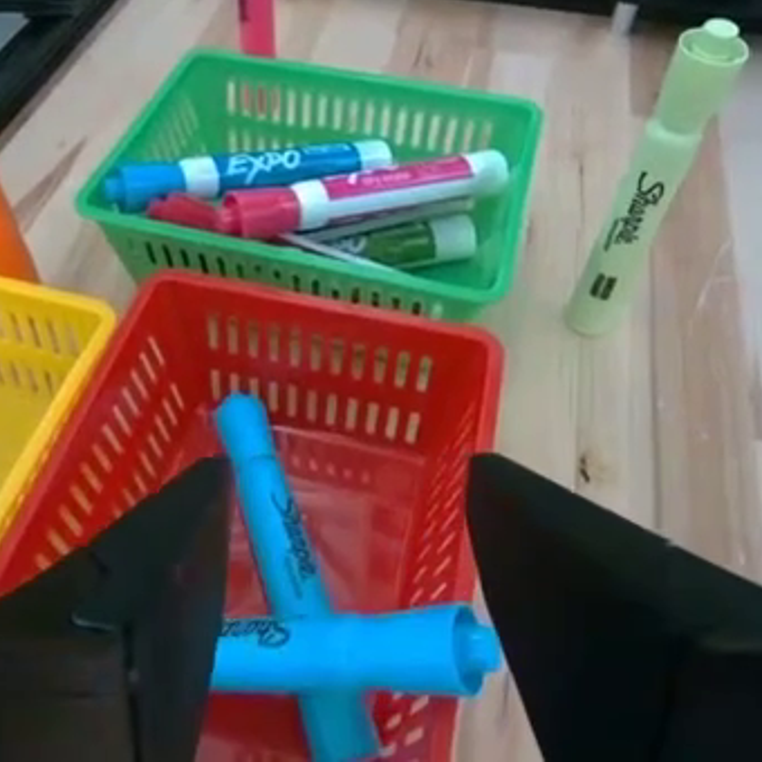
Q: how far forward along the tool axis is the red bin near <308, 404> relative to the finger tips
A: 13.7cm.
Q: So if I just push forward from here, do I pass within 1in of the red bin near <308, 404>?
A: No.
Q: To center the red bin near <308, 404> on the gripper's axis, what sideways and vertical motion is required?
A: Left 0.4cm / down 4.4cm.
